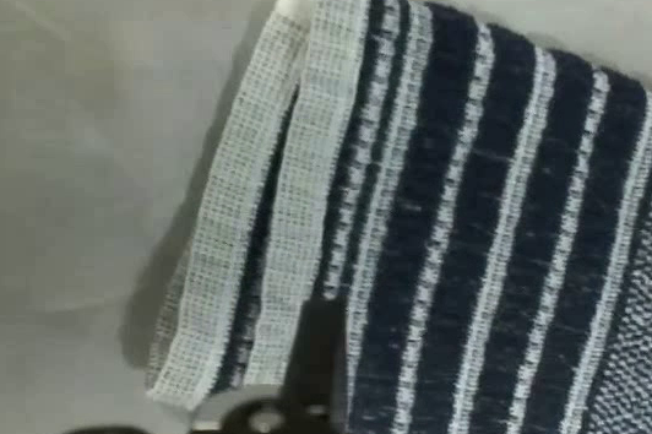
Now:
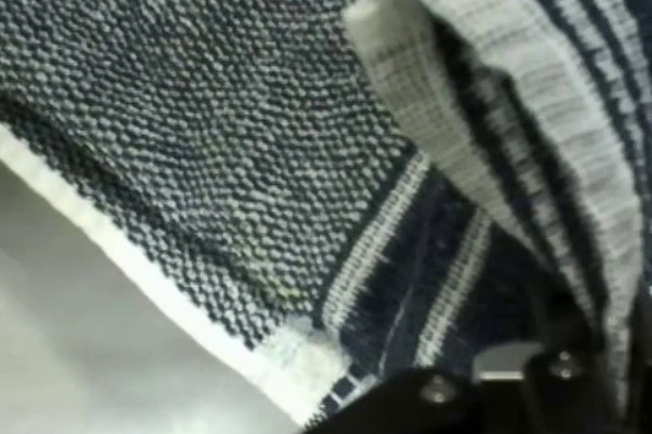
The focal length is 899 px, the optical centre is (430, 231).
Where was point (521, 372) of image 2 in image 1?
on the gripper
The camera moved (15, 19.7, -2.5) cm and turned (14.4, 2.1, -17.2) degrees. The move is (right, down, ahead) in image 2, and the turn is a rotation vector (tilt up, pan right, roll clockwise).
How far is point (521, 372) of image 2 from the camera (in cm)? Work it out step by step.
Match in image 1: it moves with the camera, so can't triangulate
Estimated depth: about 13.5 cm
